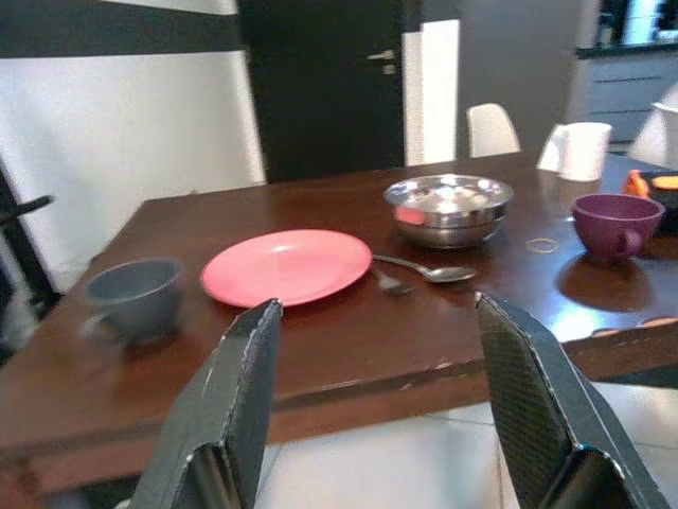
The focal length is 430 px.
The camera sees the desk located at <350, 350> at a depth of 16 inches.
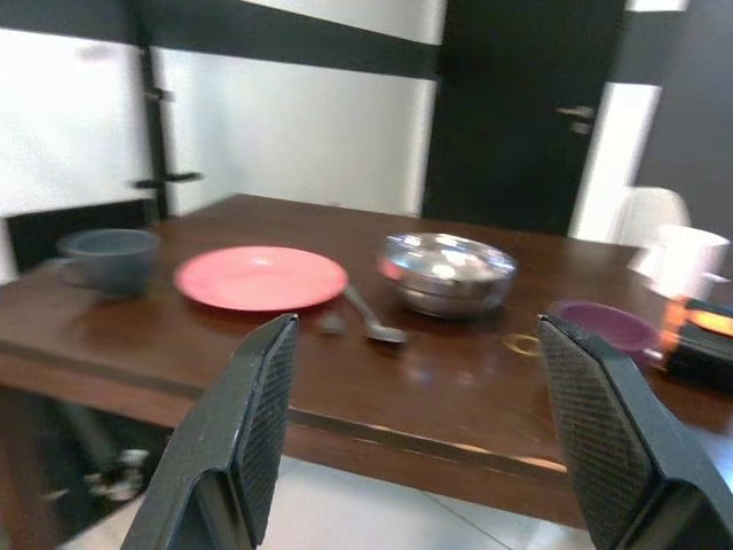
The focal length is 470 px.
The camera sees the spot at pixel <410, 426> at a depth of 15 inches.
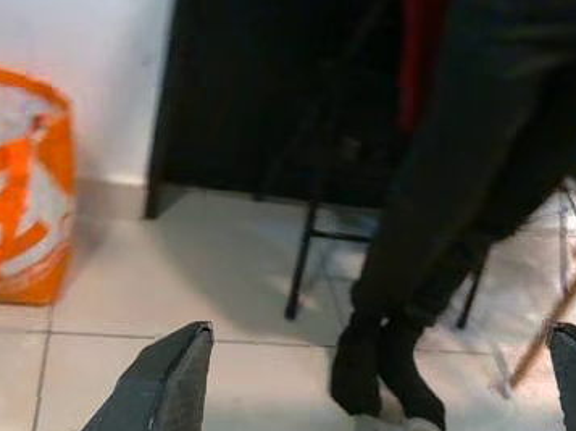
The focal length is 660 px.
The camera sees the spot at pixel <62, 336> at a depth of 41 inches.
